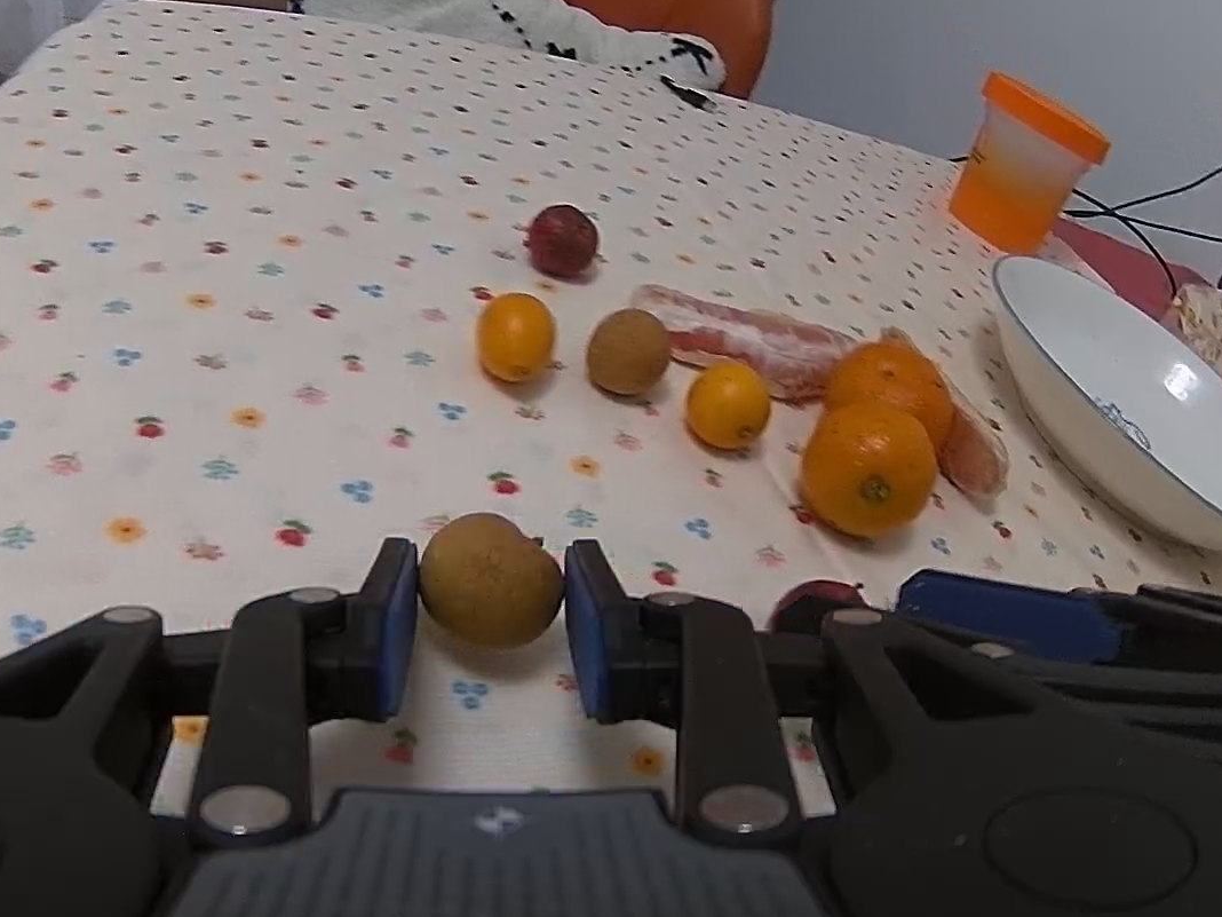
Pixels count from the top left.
teleop here, will the brown round fruit near column 490, row 578 fit between the pads at 3 inches open? Reply YES or NO.
YES
What distance separates the brown round fruit near column 490, row 578 from the camera in inches? Roughly is fine. Digits only.
6
